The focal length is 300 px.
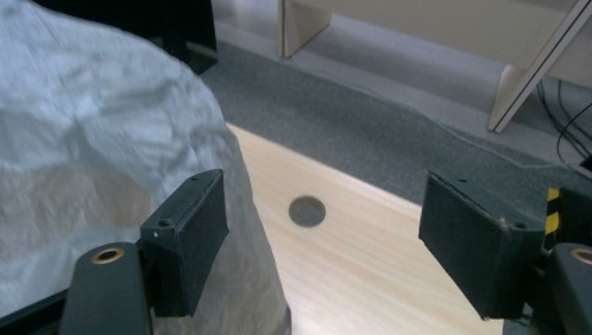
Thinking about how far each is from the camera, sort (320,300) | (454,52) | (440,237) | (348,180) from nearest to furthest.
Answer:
(440,237) < (320,300) < (348,180) < (454,52)

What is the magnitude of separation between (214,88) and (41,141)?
1550mm

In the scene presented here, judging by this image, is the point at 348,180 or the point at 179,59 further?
the point at 179,59

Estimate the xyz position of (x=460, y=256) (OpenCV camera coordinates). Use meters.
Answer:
(0.043, 0.023, 0.080)

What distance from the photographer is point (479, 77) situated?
5.734 ft

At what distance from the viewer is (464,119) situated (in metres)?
1.506

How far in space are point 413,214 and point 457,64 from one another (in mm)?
1770

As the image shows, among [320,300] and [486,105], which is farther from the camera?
[486,105]

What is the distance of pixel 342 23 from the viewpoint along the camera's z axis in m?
2.067

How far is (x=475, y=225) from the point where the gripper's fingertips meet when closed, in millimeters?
53

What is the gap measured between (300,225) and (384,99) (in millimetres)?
1333

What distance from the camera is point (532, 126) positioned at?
4.891ft

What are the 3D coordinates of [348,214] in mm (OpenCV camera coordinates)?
(70, 63, 405)

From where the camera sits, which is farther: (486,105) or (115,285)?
(486,105)

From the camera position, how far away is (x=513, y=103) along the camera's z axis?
4.357 ft

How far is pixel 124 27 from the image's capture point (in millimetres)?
1342

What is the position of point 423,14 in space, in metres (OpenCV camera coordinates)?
(0.554, -0.660, 1.303)

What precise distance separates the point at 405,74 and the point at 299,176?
1.525m

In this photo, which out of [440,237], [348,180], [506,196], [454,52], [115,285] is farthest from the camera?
[454,52]

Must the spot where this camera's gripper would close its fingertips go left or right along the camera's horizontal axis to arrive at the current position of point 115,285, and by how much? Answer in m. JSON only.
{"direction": "left", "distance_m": 0.041}

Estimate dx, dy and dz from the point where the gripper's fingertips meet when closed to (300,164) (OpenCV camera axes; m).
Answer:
(-0.001, -0.012, 0.348)

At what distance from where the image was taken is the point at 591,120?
1.526m

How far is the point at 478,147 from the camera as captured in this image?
1.389 meters

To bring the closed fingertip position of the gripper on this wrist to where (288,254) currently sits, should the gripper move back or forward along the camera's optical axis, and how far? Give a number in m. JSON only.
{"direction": "forward", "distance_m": 0.255}

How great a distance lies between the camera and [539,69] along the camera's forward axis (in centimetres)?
119.3

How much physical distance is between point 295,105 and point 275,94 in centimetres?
13.0

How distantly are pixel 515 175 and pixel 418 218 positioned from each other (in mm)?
1184
